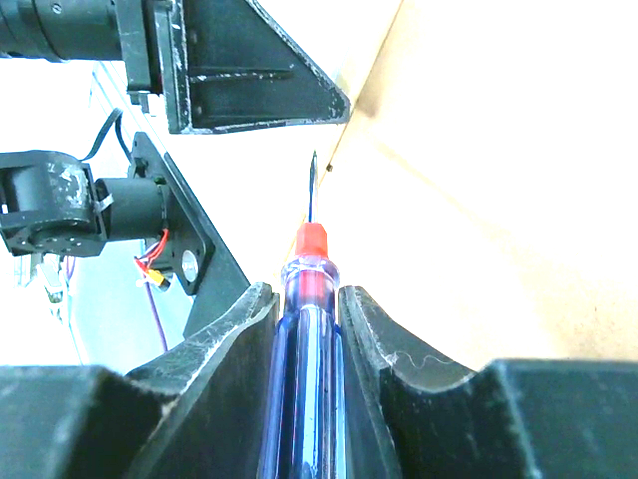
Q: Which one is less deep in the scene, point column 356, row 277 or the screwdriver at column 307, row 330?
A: the screwdriver at column 307, row 330
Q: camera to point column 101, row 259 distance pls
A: 669mm
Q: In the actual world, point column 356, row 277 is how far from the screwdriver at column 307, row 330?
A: 133mm
